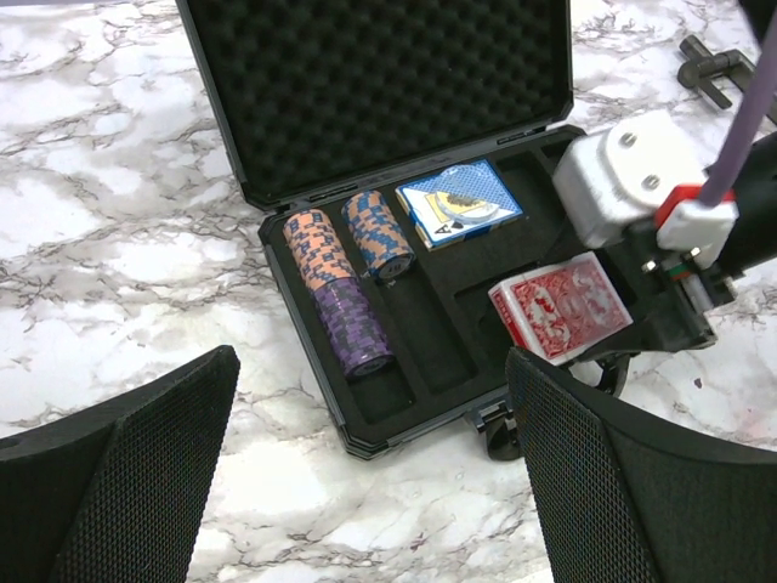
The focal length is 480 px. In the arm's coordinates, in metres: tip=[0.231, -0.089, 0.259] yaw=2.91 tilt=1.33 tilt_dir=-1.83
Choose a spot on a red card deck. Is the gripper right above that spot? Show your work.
Red card deck: at (560, 309)
Where the gripper would land: (353, 448)
Gap right in the picture ≈ 0.137 m
Gap up in the picture ≈ 0.086 m
Picture right, in the arm's axes = (cos(yaw), sin(yaw)) = (cos(2.91), sin(2.91)) = (-0.973, 0.230)
Picture up, in the arm's axes = (-sin(yaw), cos(yaw)) = (-0.230, -0.973)
Move = gap right * picture right + gap up * picture up = 0.137 * (-0.973, 0.230) + 0.086 * (-0.230, -0.973) = (-0.153, -0.052) m
Goal = tip + move = (0.231, -0.089) + (-0.153, -0.052) = (0.078, -0.141) m
Distance to move = sqrt((-0.153)^2 + (-0.052)^2) = 0.162 m
Lined up (within 0.02 m)? 0.162 >= 0.02, so no
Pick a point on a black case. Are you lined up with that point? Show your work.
Black case: at (341, 97)
Where the gripper would land: (353, 448)
Gap right in the picture ≈ -0.019 m
Gap up in the picture ≈ 0.282 m
Picture right, in the arm's axes = (cos(yaw), sin(yaw)) = (cos(2.91), sin(2.91)) = (-0.973, 0.230)
Picture up, in the arm's axes = (-sin(yaw), cos(yaw)) = (-0.230, -0.973)
Move = gap right * picture right + gap up * picture up = -0.019 * (-0.973, 0.230) + 0.282 * (-0.230, -0.973) = (-0.046, -0.279) m
Goal = tip + move = (0.231, -0.089) + (-0.046, -0.279) = (0.185, -0.368) m
Distance to move = sqrt((-0.046)^2 + (-0.279)^2) = 0.283 m
Lined up (within 0.02 m)? 0.283 >= 0.02, so no
